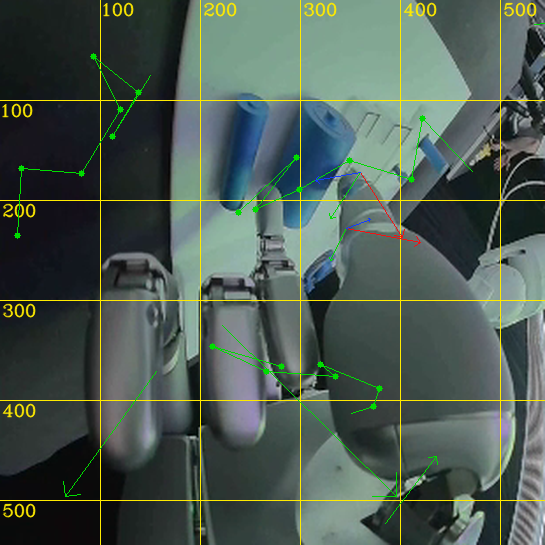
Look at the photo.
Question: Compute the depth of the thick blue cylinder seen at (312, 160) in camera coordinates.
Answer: 0.110m.

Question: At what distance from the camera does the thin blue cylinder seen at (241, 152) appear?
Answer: 0.097m.

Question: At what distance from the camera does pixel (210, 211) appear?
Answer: 0.138m.

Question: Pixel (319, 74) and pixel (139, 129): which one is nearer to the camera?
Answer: Pixel (139, 129).

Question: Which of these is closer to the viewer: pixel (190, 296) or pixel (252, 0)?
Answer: Pixel (252, 0).

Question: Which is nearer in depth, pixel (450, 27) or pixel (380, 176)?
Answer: Pixel (450, 27).

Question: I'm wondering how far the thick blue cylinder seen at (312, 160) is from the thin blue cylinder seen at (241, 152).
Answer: 0.036m.

